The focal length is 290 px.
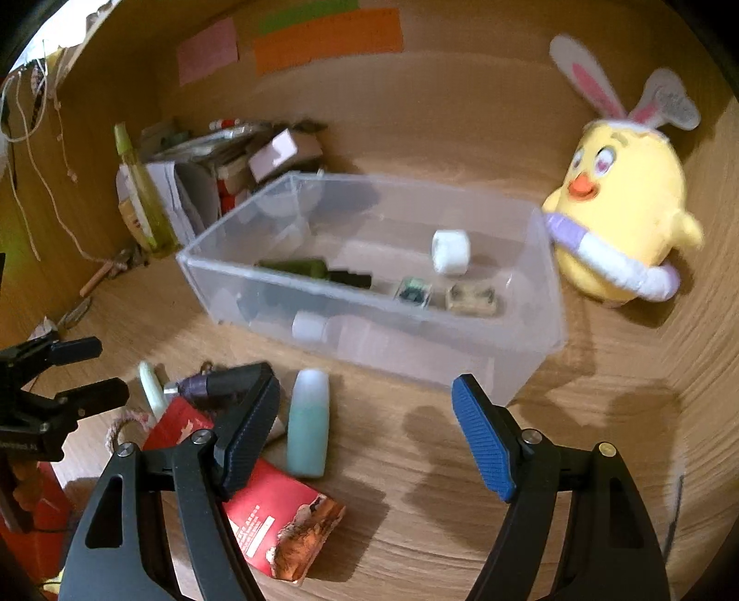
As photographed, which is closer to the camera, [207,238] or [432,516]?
[432,516]

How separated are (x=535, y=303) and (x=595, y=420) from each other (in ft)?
0.328

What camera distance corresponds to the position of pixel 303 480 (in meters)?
0.142

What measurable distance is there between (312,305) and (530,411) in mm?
156

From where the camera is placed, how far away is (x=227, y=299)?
0.203 meters

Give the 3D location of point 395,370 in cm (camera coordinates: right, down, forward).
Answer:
(2.0, 4.0, 18.0)

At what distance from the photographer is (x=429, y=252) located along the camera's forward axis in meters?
0.285

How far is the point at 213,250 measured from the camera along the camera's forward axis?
212mm

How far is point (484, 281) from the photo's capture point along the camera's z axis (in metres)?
0.251

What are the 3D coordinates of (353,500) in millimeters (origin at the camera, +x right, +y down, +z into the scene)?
(-6, 108, 133)

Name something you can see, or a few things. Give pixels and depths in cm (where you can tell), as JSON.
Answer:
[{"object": "clear plastic bin", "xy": [531, 370]}, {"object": "dark green bottle", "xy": [300, 267], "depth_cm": 20.8}, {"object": "yellow plush chick", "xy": [619, 217]}, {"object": "white tape roll", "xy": [451, 251], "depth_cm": 23.0}, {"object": "teal tube", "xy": [307, 430], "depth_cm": 15.4}]

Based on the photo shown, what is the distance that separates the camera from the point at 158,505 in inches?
2.19

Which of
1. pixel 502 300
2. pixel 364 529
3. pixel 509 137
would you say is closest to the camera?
pixel 364 529

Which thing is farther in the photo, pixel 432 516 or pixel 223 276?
pixel 223 276

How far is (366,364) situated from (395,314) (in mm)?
65

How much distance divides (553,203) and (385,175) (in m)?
0.219

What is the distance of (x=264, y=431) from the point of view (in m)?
0.089

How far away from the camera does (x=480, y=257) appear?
0.871ft
